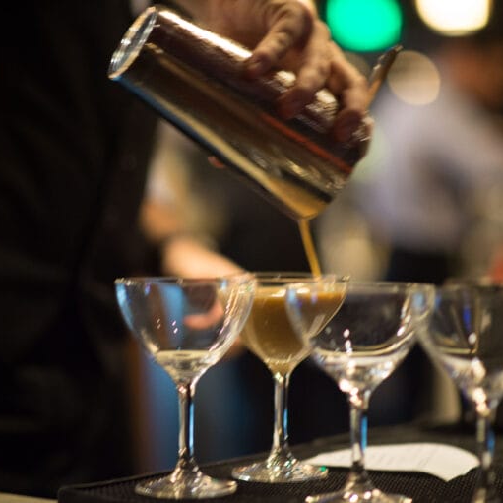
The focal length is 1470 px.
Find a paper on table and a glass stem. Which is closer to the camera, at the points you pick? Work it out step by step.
Paper on table: pixel (407, 459), depth ≈ 103.3 cm
Glass stem: pixel (358, 443), depth ≈ 91.5 cm
Depths: 91.5 < 103.3
Answer: glass stem
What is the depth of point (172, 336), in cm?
95.1
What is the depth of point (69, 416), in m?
1.319
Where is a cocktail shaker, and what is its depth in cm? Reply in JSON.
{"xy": [237, 111], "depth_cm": 102.4}
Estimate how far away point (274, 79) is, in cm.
102.5
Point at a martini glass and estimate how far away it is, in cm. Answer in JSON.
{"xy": [281, 365], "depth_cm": 109.9}
